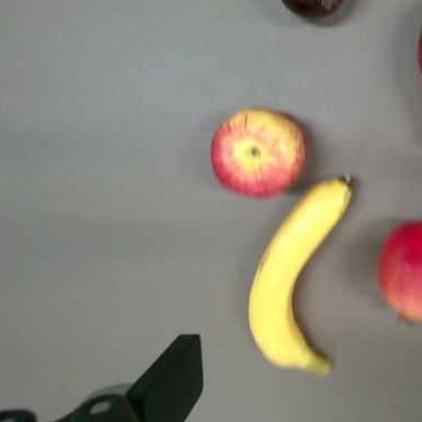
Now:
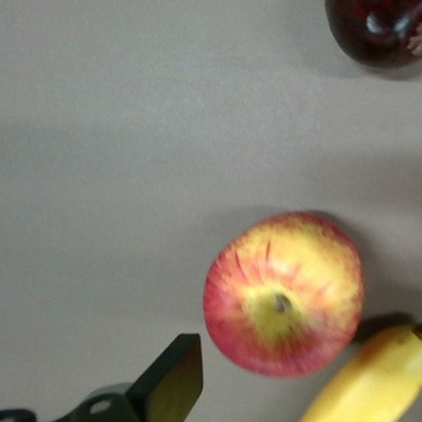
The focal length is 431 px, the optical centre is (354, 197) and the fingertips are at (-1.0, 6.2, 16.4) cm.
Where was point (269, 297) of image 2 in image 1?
[247, 147]
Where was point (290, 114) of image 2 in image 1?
[259, 51]
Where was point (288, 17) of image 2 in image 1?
out of view
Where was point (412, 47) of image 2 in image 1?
[324, 4]
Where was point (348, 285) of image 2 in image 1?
[291, 139]
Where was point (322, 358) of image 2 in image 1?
[279, 183]
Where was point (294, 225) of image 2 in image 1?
[260, 109]
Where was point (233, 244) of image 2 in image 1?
[226, 120]
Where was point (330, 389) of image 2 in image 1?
[288, 217]
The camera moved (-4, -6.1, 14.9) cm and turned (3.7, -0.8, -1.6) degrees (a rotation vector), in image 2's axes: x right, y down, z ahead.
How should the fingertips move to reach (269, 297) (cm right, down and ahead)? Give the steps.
In image 1: (247, 147)
Lens distortion: small
Without the rotation = (247, 147) rotated by (-3.7, 0.8, 1.6) degrees = (255, 172)
Parallax in y = 172 - 297 = -125 px
Pixels from centre = 172 - 197 = -25 px
Depth = (focal length · move down - pixels from centre · move ahead) / parallax = (431 · (-6.1) - (-25) · 14.9) / (-125) = (-2629.1 - (-372.5)) / (-125) = -2256.6 / (-125) = 18.1 cm
Right of the camera = (x - centre x) · depth / focal length = (269 - 354) · 18.1 / 431 = -3.6 cm
Down from the camera = (y - centre y) · depth / focal length = (297 - 197) · 18.1 / 431 = 4.2 cm
From the fingertips = (right, down, depth) - fingertips = (-3.6, 4.2, 18.1) - (-1.0, 6.2, 16.4) = (-2.6, -2.0, 1.7) cm
If I closed now, would that point be between the fingertips? no
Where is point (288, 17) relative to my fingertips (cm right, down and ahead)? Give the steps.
In image 1: out of view, so can't triangulate
Estimated depth ≈ 23.0 cm
Right of the camera = (x - centre x) · depth / focal length = (288 - 354) · 23.0 / 431 = -3.5 cm
Down from the camera = (y - centre y) · depth / focal length = (17 - 197) · 23.0 / 431 = -9.6 cm
From the fingertips = (right, down, depth) - fingertips = (-3.5, -9.6, 23.0) - (-1.0, 6.2, 16.4) = (-2.5, -15.8, 6.6) cm
If I closed now, would that point be between the fingertips? no
